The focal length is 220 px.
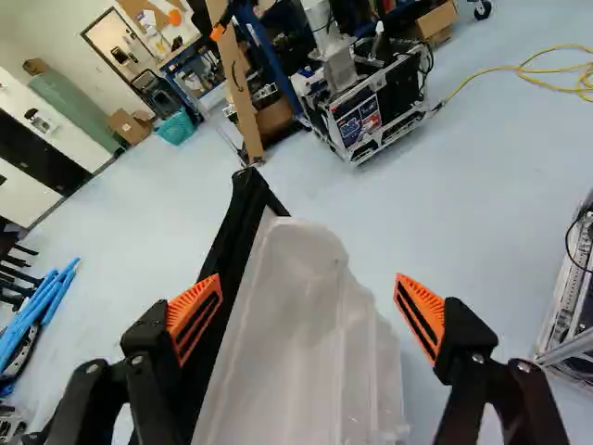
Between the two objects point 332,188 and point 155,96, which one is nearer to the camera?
point 332,188

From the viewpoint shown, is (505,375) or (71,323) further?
(71,323)

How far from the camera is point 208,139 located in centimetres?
309.5

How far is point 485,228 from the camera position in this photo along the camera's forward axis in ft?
2.900

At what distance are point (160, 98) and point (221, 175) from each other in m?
2.629

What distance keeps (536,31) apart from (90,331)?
3911 millimetres

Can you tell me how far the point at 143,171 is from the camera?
366.2cm

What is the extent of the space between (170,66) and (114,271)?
3260mm

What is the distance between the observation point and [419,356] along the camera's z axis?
2.420 ft

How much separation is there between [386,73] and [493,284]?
103.2cm

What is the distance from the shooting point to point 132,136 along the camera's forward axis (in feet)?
16.384

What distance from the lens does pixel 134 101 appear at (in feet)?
18.146

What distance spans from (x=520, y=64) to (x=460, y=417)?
2.089m

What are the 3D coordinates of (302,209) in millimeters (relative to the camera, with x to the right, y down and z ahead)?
(-20, -142, 1431)

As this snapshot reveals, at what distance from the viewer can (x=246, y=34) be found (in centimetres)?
179.7

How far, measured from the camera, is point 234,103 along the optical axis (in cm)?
170.2

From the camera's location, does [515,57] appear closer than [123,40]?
Yes

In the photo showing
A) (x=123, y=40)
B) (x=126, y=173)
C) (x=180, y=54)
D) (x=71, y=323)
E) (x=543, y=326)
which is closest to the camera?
(x=543, y=326)

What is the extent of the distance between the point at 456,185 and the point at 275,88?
154.0 centimetres

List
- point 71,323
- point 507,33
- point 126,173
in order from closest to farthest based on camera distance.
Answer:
1. point 507,33
2. point 71,323
3. point 126,173

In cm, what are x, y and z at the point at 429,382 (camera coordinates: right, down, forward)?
(39.0, 47.7, 68.8)

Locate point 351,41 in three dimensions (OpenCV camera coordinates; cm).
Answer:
(23.2, -95.7, 110.4)

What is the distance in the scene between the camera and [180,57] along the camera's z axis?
340.4 cm
